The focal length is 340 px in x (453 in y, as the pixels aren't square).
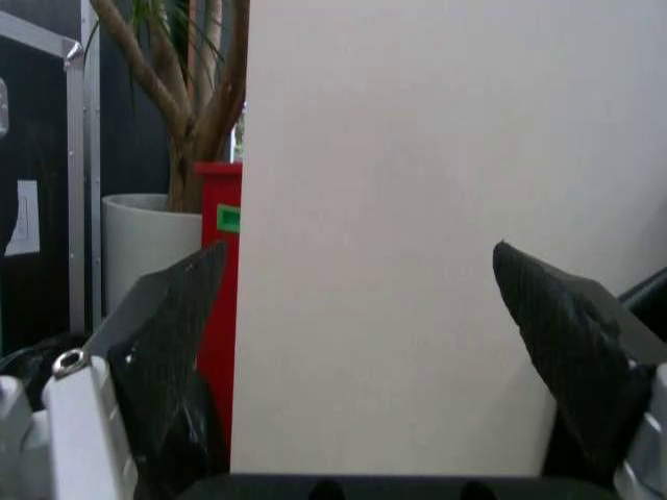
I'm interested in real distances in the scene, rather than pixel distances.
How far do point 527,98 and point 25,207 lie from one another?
33.67 inches

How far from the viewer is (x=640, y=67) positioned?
0.378 meters

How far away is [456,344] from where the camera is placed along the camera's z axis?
0.454 m

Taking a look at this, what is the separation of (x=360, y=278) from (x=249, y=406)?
0.797 feet

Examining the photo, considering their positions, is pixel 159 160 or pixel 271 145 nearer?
pixel 271 145

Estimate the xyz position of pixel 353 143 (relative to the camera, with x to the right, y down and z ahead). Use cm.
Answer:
(3.0, -11.3, 46.6)

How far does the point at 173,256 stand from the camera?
2.516 feet

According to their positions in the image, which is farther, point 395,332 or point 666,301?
point 395,332

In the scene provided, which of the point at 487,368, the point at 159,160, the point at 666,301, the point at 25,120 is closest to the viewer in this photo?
the point at 666,301

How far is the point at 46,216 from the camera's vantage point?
0.662 meters

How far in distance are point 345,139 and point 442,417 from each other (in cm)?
32.0

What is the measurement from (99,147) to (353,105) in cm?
87.0

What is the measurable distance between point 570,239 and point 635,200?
2.85 inches

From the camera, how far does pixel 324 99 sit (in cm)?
47.1

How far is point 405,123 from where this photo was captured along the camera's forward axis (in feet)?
1.466

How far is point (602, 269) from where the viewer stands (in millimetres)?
403

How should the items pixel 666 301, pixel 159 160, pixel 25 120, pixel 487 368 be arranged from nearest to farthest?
1. pixel 666 301
2. pixel 487 368
3. pixel 25 120
4. pixel 159 160

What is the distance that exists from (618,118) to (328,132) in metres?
0.348

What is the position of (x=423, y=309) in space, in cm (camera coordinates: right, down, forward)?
(12.6, 5.9, 46.2)

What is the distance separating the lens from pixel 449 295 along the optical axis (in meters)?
0.452

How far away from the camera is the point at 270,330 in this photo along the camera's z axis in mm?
522

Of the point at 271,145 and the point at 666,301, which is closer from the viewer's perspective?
the point at 666,301

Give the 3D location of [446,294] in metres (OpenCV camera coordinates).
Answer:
(0.154, 0.043, 0.453)
